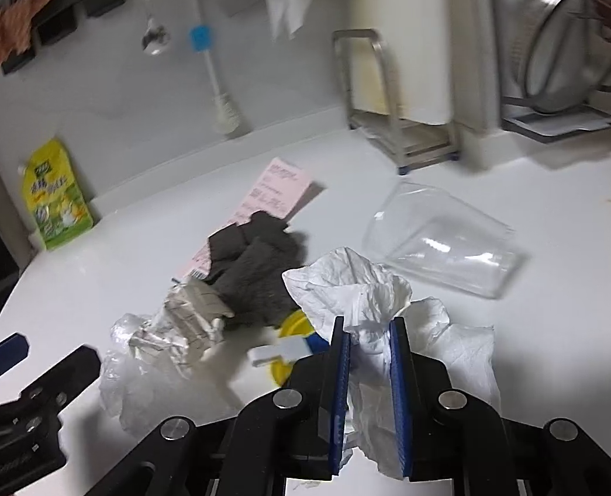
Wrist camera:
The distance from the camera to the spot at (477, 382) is 4.2 in.
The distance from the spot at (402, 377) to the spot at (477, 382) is 1.7 in.
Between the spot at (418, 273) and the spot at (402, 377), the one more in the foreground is the spot at (402, 377).
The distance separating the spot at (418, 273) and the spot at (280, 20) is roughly 15.1 in.
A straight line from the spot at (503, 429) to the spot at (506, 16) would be 15.3 in long.
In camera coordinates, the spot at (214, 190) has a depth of 20.3 in.
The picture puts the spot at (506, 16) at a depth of 10.8 in.
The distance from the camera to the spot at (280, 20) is 16.5 in.
